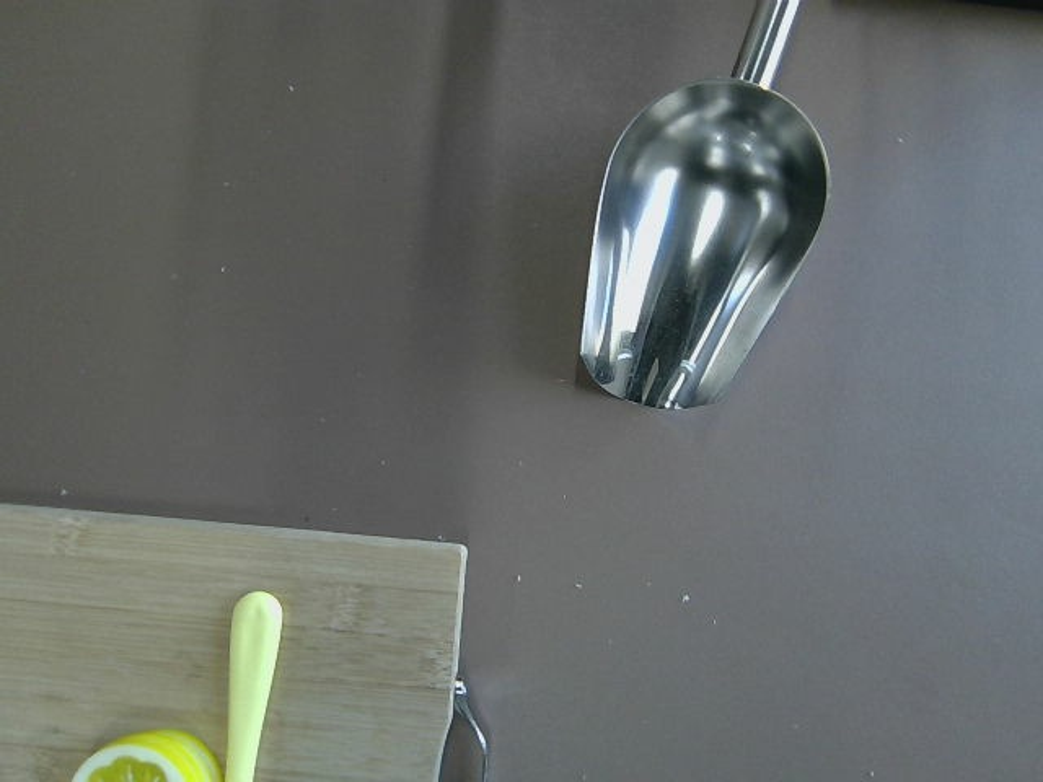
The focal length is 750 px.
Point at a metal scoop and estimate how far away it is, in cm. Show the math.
Location: (714, 188)
Edges: (608, 165), (814, 234)
Span in pixels = √((814 − 608)² + (234 − 165)²) = 217 px
Actual span ≈ 9.4 cm
Depth = focal length × actual span / span in pixels = 750 × 9.4 / 217 = 32.5 cm
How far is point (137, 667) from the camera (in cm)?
34.8
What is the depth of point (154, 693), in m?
0.348
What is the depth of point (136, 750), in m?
0.329
